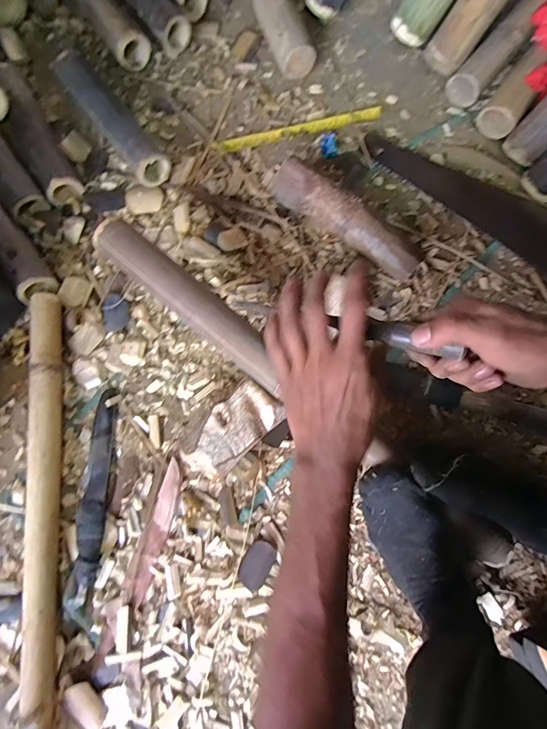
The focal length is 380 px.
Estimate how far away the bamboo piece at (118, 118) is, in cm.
62.7
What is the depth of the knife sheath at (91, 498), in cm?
53.4
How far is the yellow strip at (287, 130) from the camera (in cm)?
64.6
